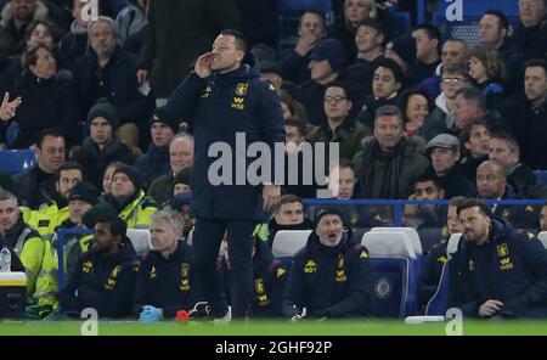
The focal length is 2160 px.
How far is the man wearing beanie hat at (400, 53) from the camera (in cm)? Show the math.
Edge pixels: (405, 33), (405, 73)
Real span ≈ 38.2 cm
Apparent span = 73 - 33 = 40 px
Distance = focal length × real span / apparent span = 2160 × 38.2 / 40 = 2062.8 cm
